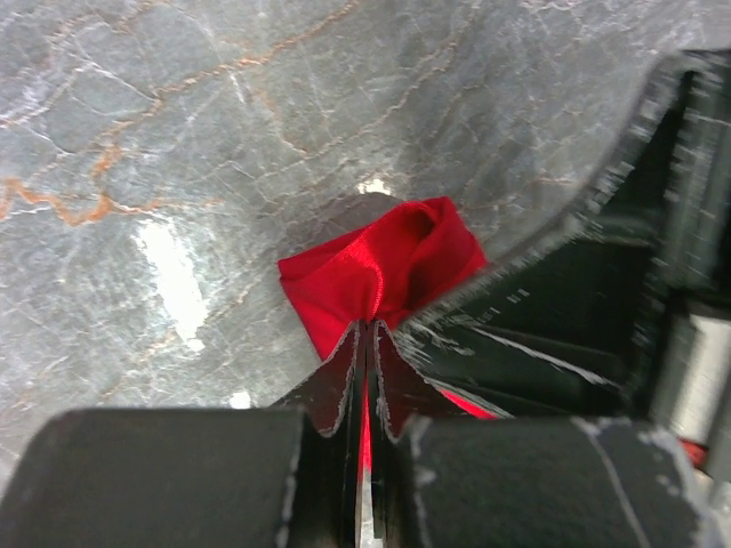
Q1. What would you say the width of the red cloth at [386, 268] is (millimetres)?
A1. ~34 mm

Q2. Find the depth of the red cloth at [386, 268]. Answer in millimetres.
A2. ~148 mm

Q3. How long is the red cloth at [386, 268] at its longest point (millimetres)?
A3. ~69 mm

